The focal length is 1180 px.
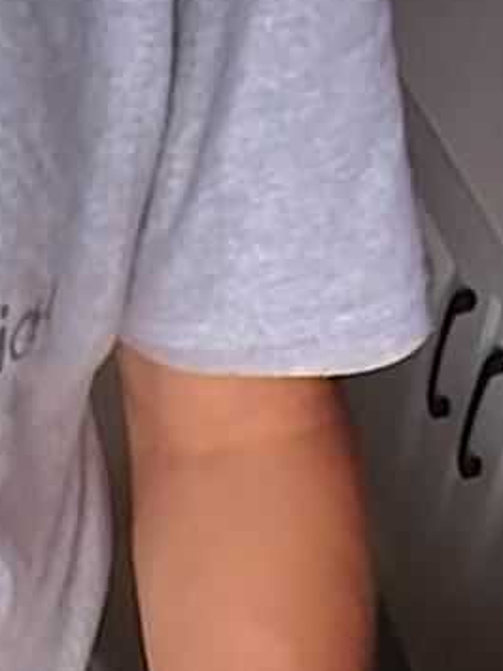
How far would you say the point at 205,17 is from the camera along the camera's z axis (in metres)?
0.257

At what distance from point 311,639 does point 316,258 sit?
119mm

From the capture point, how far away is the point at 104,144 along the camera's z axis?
0.254m

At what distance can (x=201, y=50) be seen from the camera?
26.2 cm

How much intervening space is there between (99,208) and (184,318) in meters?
0.070

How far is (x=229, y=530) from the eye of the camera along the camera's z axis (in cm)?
36.4

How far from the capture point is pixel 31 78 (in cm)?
22.6

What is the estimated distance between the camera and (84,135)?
249mm

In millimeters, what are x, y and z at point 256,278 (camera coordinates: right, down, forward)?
(1, -15, 318)

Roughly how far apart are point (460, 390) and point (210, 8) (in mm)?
676

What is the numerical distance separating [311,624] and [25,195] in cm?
17.6

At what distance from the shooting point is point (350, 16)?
0.274m

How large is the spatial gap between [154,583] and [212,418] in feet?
0.201

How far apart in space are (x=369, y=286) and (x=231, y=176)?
0.050 meters

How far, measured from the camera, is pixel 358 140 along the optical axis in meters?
0.293

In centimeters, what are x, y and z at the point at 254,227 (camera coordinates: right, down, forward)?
(0.1, -2.7, 30.6)

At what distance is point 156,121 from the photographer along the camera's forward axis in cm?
26.0

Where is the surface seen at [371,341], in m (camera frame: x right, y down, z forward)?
(0.033, 0.002, 0.331)
